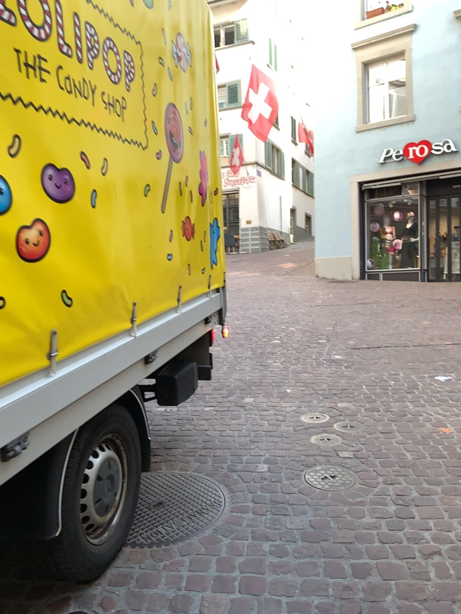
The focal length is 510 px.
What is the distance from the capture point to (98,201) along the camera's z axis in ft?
5.97

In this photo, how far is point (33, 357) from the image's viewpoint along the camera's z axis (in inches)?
58.7

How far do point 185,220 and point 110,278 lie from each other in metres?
0.97

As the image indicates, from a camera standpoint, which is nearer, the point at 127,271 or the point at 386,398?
the point at 127,271

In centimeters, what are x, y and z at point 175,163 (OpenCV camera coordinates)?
(-29, -73, 262)

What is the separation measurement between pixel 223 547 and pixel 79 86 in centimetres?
190

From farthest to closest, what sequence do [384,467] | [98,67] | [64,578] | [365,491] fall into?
[384,467] > [365,491] > [64,578] > [98,67]

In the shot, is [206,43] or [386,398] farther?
[386,398]

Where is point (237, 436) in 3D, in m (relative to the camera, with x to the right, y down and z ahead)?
(0.04, 0.87, 3.41)

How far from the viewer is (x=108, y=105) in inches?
74.6

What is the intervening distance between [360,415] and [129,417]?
1962mm

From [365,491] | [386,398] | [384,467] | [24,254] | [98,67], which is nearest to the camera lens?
[24,254]

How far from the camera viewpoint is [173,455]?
3158 millimetres

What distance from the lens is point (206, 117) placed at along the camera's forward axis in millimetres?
3010

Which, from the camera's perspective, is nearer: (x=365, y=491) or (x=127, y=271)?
(x=127, y=271)

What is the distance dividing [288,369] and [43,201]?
146 inches

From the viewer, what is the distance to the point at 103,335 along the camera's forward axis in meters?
1.91

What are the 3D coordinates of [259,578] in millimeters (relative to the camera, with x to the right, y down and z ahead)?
(109, 1072, 2016)

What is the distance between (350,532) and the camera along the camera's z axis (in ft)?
7.48

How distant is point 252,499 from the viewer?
260 cm

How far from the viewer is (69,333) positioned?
1.68 metres

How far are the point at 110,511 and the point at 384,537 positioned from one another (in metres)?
1.18

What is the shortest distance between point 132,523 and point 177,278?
48.3 inches
